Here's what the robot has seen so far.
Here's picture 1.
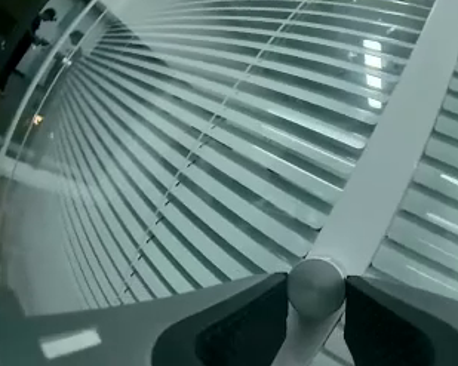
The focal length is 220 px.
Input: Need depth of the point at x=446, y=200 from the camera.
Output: About 8.8 centimeters.
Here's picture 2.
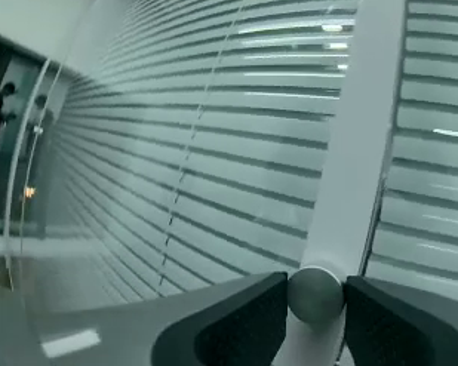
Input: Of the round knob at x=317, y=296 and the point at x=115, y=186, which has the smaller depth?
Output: The round knob at x=317, y=296.
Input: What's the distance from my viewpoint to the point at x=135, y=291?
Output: About 27.8 centimeters.
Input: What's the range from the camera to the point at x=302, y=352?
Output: About 11.0 centimeters.
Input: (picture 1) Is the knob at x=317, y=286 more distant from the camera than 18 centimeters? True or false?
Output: False.
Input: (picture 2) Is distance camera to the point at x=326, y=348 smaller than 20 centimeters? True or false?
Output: True.
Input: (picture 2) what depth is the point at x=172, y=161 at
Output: About 25.9 centimeters.
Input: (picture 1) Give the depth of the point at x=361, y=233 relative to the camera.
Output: About 10.4 centimeters.
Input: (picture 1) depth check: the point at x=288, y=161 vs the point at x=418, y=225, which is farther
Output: The point at x=288, y=161.
